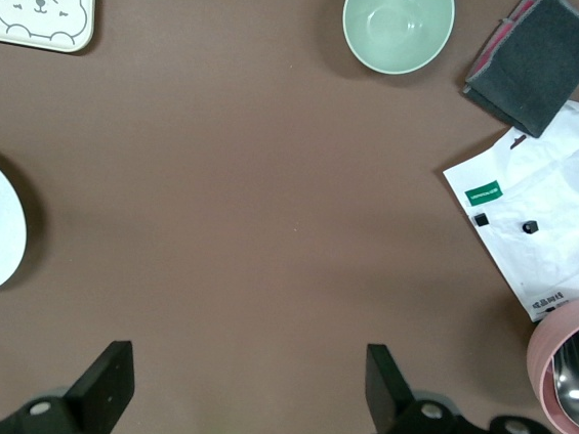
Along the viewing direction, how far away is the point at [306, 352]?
Roughly 60.0 centimeters
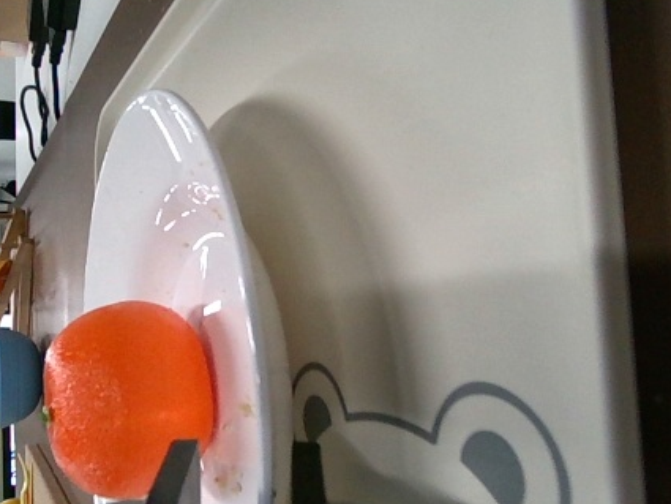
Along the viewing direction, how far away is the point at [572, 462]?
Roughly 11.2 centimeters
